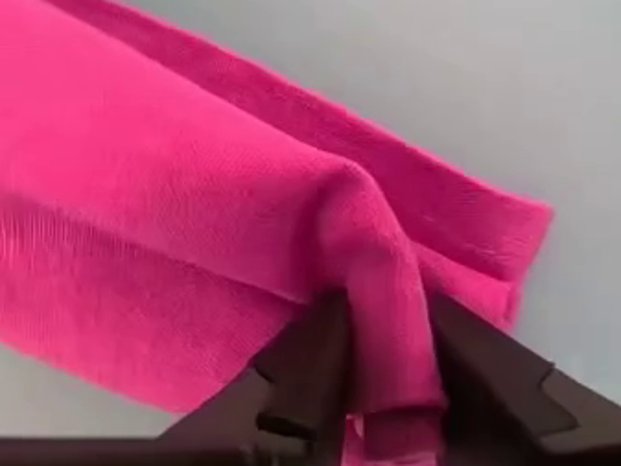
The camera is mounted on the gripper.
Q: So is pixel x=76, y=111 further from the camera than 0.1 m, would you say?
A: Yes
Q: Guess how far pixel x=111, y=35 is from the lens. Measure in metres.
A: 0.140
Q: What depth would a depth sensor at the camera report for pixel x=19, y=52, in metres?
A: 0.130
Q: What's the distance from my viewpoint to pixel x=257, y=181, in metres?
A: 0.118
